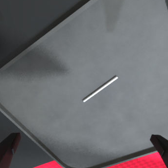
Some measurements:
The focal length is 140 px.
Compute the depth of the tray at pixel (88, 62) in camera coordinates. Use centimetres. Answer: 18.4 centimetres from the camera.
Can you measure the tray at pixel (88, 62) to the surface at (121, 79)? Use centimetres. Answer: Around 5.4 centimetres, point to point.
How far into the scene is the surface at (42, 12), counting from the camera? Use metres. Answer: Roughly 0.158 metres from the viewpoint.
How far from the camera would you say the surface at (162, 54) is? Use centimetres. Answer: 18.3 centimetres from the camera.
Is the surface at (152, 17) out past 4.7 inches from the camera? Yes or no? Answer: Yes
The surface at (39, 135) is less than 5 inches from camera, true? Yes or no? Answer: No
